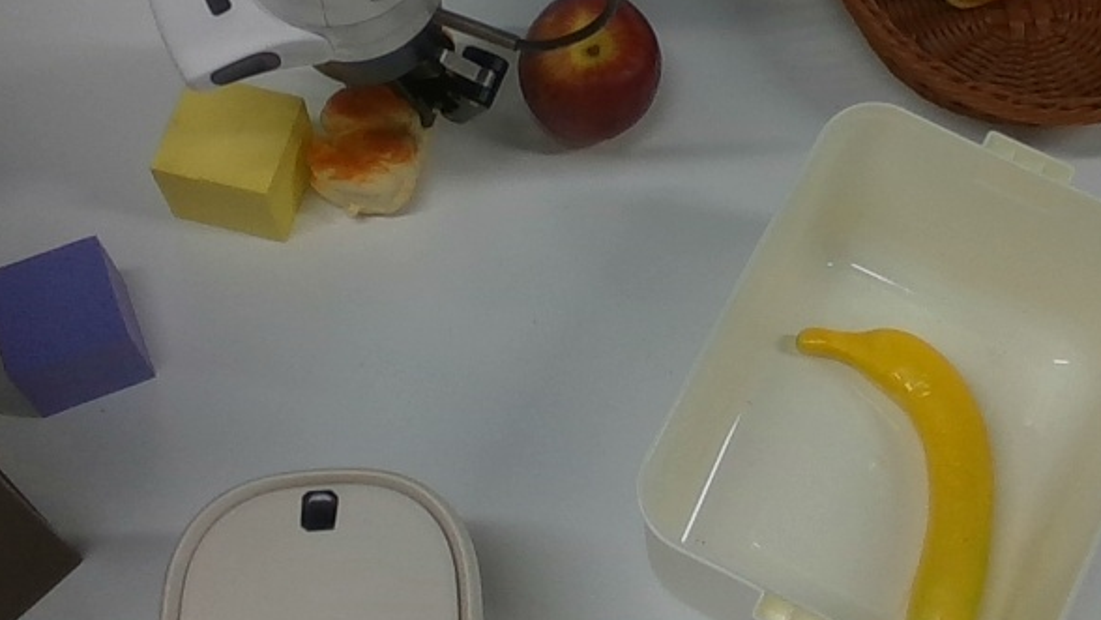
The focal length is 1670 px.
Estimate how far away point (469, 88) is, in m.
0.839
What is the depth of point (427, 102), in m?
0.881
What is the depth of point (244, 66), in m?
0.726
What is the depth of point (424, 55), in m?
0.801
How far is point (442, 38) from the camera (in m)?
0.816
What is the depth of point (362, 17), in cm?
70.3
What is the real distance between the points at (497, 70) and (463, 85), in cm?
2.0
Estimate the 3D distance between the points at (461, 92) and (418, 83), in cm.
3.5
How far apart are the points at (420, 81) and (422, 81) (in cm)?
0.1
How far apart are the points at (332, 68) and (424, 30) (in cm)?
4.7
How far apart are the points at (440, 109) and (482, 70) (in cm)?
8.0
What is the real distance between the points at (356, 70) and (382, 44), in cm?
5.1
